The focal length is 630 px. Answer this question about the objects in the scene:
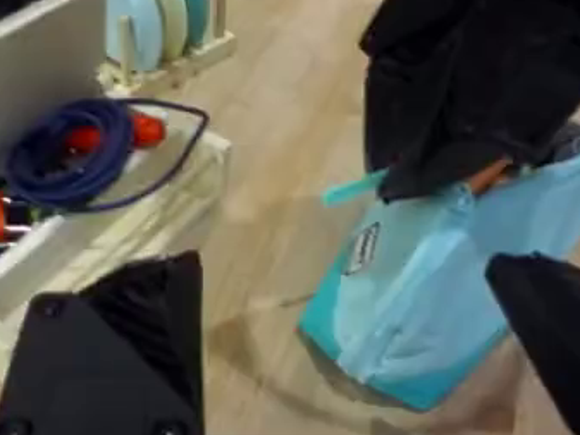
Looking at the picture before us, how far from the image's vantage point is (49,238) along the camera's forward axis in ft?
1.018

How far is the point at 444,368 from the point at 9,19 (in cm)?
27.7

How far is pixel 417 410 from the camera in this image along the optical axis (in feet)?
1.039

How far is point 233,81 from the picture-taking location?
50.1cm

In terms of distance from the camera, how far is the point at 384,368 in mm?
292

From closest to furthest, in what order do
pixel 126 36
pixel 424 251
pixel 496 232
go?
pixel 424 251
pixel 496 232
pixel 126 36

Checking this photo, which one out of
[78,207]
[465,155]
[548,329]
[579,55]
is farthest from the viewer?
[78,207]

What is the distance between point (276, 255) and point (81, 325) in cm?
25.5

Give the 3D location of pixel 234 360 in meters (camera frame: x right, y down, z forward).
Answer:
(-0.029, 0.074, 0.321)

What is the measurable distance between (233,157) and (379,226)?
0.464 ft

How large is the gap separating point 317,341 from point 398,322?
5.4 cm

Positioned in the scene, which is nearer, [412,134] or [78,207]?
[412,134]

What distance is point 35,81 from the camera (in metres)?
0.339

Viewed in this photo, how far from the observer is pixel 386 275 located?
0.290 m

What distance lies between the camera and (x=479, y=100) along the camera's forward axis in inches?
9.32

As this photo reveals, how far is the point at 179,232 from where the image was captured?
1.218ft

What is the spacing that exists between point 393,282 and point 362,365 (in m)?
0.043

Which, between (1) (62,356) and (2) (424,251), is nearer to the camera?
(1) (62,356)

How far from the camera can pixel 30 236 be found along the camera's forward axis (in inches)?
12.08

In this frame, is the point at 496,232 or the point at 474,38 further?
the point at 496,232

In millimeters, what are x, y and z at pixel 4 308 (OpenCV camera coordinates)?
(-144, 46, 301)

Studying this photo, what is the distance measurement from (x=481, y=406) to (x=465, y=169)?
0.134 meters

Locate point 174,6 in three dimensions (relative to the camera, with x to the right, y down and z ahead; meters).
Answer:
(-0.080, -0.146, 0.426)
